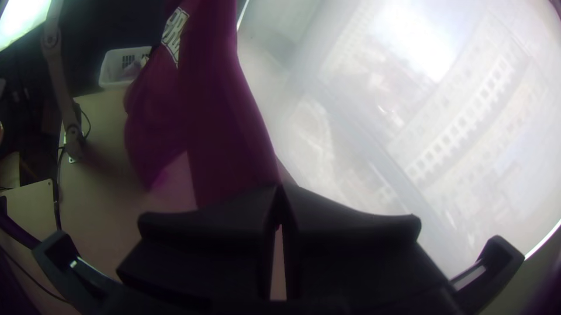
[request] Need to know the nearer one: the point at column 141, row 207 or the point at column 284, row 16. Use a full sentence.
[reply] Of the point at column 141, row 207 and the point at column 284, row 16, the one in front from the camera's view is the point at column 141, row 207.
[request] Estimate the camera's range to the point at column 314, row 200. In centimeters, please. Use a full sentence.
[reply] Along the camera's viewing axis, the point at column 314, row 200 is 6.4 centimeters out.
[request] The point at column 395, row 104 further away than the point at column 308, row 137?
[reply] no
